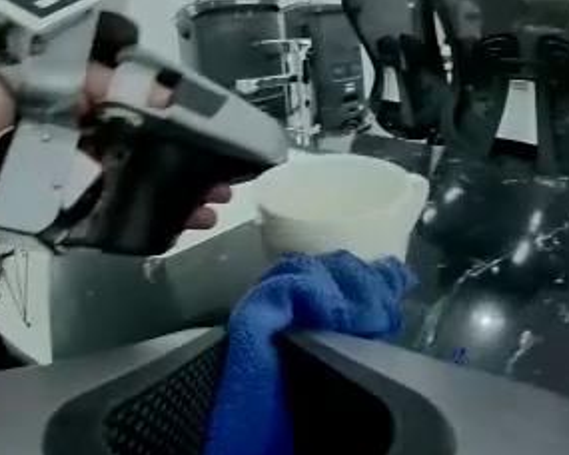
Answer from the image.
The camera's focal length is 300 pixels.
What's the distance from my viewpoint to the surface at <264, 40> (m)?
It's 1.422 meters away.
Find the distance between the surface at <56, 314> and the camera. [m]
Estimated at 0.193 meters.
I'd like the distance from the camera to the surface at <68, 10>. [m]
Looks like 0.095 meters.
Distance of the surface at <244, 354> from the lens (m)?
Roughly 0.103 meters.
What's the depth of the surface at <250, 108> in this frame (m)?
Around 0.158 meters.
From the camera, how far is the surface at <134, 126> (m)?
Around 0.130 meters.
